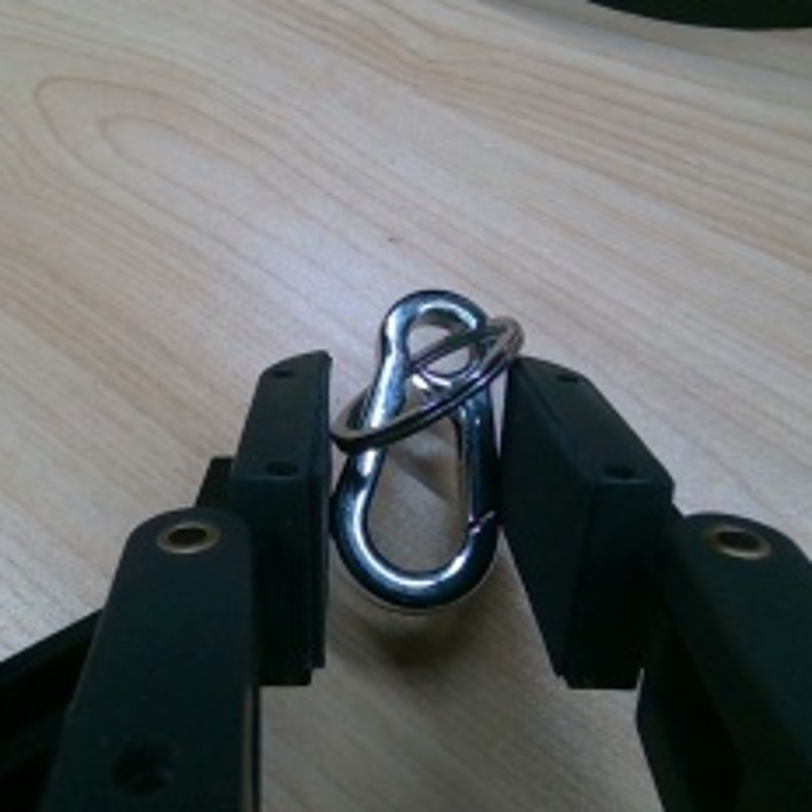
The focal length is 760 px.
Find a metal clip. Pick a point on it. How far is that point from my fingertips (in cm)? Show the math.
Where the fingertips would meet: at (415, 436), depth: about 11.2 cm
Metal clip: at (379, 418), depth: about 9.6 cm
Ahead = object depth - fingertip depth = 9.6 - 11.2 = -1.6 cm
Right of the fingertips: about -0.6 cm
Down from the fingertips: about -0.3 cm
Straight-line distance = sqrt(ahead^2 + right^2 + down^2) = sqrt((-1.6)^2 + (-0.6)^2 + (-0.3)^2) = 1.7 cm
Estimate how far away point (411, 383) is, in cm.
9.9
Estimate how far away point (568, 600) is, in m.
0.074
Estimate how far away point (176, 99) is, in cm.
16.5
